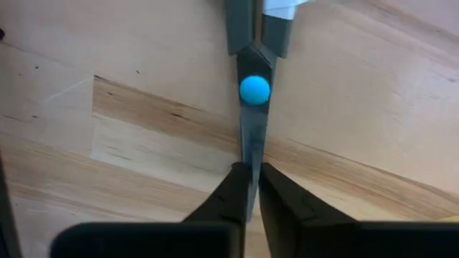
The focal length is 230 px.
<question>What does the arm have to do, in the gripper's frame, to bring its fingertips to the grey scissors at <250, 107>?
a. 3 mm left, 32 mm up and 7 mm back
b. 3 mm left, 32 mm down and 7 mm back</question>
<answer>a</answer>
